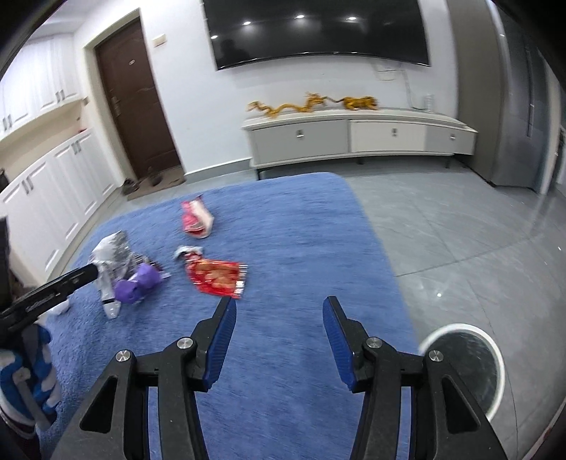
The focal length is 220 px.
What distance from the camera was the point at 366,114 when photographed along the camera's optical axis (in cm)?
109.3

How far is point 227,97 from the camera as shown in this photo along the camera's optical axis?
122.6 centimetres

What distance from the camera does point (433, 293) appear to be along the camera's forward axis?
643mm

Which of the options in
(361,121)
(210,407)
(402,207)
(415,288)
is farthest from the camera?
(361,121)

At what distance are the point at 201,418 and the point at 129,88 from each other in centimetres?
267.1

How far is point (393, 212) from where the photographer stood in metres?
1.003

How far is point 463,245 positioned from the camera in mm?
760

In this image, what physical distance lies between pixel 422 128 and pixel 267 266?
1578 mm

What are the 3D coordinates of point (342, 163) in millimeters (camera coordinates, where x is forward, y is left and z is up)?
(1493, -469, 617)

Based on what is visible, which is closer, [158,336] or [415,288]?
[158,336]

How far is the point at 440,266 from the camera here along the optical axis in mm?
716

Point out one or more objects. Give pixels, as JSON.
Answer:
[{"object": "white-rimmed bin", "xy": [463, 368]}]

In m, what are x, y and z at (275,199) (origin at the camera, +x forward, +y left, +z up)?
(0.328, 0.006, 0.072)

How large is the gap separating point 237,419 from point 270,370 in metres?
0.050

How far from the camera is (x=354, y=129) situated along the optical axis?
1165 mm

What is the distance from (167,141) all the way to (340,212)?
2.292 m

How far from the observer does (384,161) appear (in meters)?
1.441

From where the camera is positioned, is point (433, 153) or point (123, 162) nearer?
point (433, 153)
